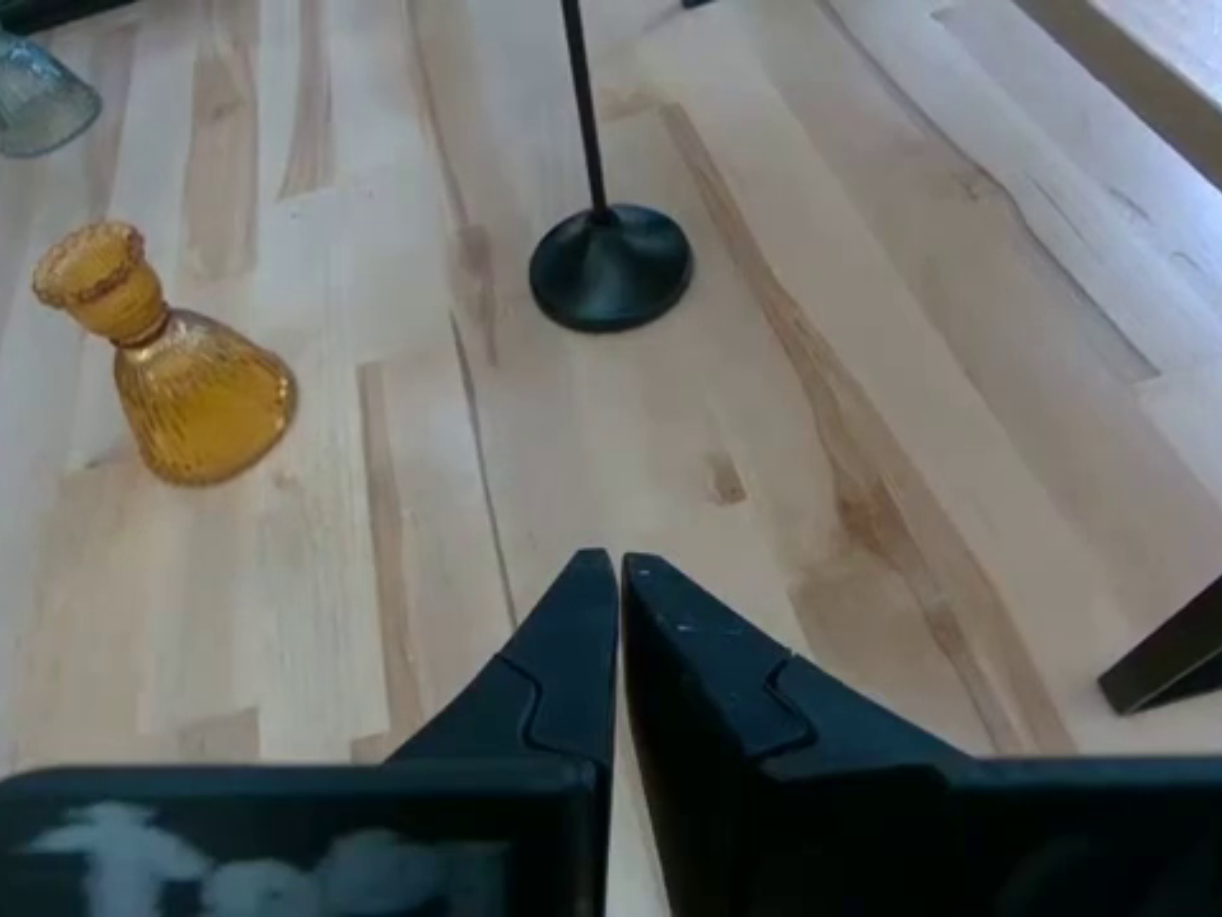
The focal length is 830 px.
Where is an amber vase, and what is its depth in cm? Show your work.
Location: (204, 385)
Endpoints: (93, 225), (248, 465)
Size in pixels = sqrt((248 - 93)^2 + (465 - 225)^2) = 286 px
True size: about 10.1 cm
Distance = focal length * true size / size in pixels = 830 * 10.1 / 286 = 29.3 cm
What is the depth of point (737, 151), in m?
0.378
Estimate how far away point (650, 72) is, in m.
0.424
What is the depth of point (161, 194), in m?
0.446
